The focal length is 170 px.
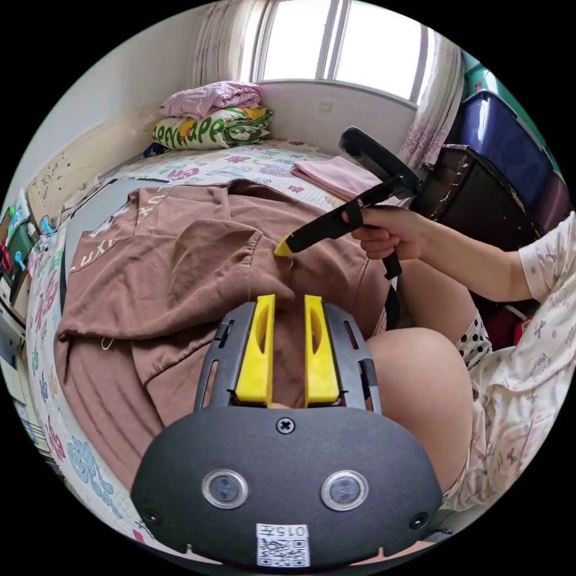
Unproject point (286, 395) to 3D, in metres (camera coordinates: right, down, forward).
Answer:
(-0.005, 0.148, 0.221)

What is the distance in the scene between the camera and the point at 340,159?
827 millimetres

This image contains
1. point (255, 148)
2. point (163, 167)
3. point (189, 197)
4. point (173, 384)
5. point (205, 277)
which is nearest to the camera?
point (173, 384)

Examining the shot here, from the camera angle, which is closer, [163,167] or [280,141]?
[163,167]

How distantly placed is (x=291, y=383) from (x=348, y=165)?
110.3 cm

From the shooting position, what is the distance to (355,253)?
15.30 inches

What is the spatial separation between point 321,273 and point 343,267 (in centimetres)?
5.6

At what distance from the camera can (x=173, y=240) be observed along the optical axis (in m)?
0.352

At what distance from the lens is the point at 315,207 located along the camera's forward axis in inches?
20.53

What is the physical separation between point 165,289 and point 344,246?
410 mm

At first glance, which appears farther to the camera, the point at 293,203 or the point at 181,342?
the point at 293,203

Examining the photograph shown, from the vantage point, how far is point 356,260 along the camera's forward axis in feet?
1.241

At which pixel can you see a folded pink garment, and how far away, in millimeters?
(336,170), 728 millimeters

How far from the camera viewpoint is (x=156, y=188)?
48.5 centimetres

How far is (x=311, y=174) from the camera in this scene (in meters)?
0.684

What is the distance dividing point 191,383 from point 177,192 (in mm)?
639

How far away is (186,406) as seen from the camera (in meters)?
0.178

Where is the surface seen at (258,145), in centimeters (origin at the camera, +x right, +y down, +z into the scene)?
(-29.4, -141.3, 122.9)

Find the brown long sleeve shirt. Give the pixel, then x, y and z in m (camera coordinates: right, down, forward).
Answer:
(180, 258), at (-0.225, -0.073, 0.303)

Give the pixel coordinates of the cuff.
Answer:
[264, 264]
